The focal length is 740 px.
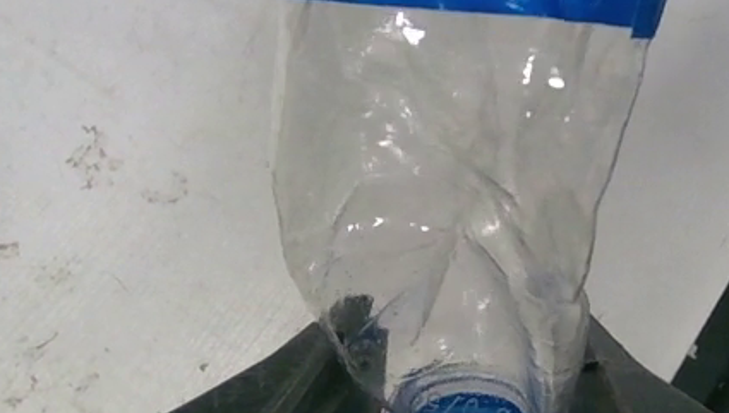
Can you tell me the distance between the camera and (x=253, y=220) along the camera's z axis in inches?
17.45

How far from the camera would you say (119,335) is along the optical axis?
42.6 centimetres

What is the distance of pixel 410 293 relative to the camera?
0.335 feet

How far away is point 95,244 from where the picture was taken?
1.446 feet

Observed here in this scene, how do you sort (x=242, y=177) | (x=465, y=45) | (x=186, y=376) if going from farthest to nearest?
(x=242, y=177) → (x=186, y=376) → (x=465, y=45)

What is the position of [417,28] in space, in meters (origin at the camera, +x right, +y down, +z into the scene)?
(0.007, -0.022, 0.095)

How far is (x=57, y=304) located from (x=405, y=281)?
14.68 inches

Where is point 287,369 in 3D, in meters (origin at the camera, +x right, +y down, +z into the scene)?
(-0.010, 0.023, 0.106)

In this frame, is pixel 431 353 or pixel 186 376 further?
pixel 186 376

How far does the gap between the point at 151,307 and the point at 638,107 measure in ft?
1.04

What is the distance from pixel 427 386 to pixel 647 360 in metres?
0.36

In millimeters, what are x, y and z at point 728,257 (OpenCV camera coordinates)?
(227, 32, 433)

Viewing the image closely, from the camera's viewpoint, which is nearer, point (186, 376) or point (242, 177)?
point (186, 376)

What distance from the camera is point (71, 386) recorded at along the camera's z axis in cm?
41.9

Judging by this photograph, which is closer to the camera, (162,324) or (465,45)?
(465,45)

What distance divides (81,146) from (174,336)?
12.4cm

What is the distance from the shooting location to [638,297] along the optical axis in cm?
42.7

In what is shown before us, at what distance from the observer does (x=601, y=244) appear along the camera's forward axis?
437mm

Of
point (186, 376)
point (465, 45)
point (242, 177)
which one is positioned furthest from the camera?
point (242, 177)

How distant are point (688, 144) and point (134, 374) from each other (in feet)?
1.17

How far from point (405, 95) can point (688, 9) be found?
1.499 feet

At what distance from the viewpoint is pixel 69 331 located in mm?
427

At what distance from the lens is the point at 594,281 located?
0.43 m
